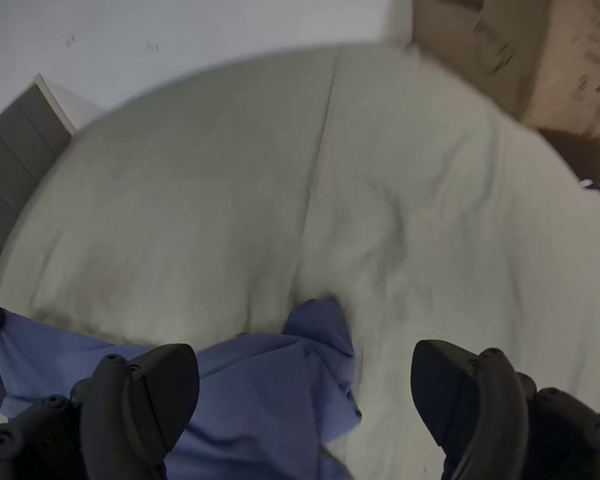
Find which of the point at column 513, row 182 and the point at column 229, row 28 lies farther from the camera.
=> The point at column 229, row 28
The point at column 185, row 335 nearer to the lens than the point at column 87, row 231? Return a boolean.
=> True
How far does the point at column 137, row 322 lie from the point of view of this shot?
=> 221 millimeters
